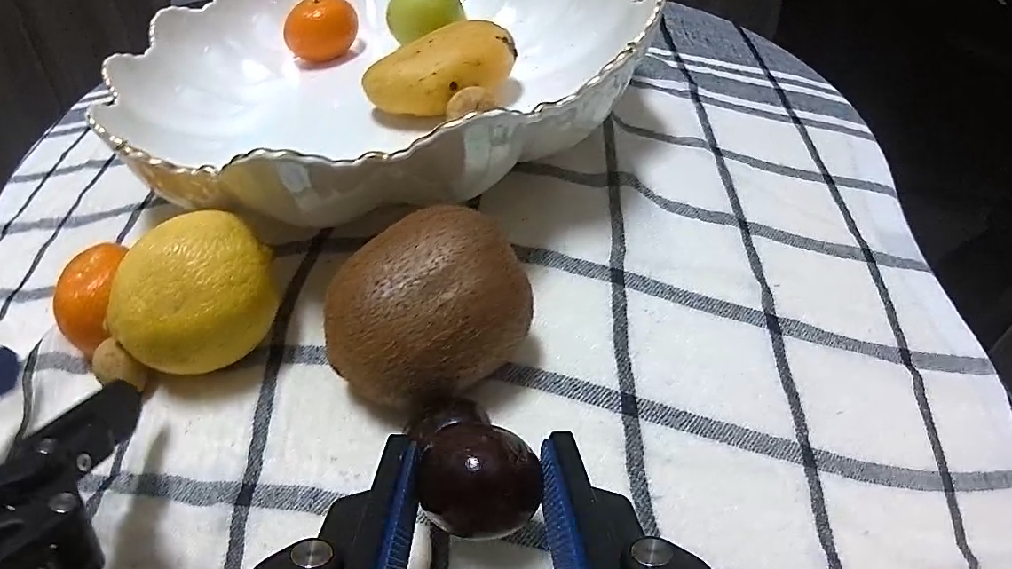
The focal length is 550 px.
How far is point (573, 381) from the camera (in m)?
0.17
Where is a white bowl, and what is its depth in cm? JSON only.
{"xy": [215, 117], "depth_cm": 27.4}
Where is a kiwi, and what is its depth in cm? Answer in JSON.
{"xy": [432, 305], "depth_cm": 14.2}
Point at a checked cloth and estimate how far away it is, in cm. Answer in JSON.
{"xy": [747, 345], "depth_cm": 17.7}
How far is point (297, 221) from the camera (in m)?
0.19
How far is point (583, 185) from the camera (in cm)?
23.3
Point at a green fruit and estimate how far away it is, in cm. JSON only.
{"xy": [422, 4], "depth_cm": 27.1}
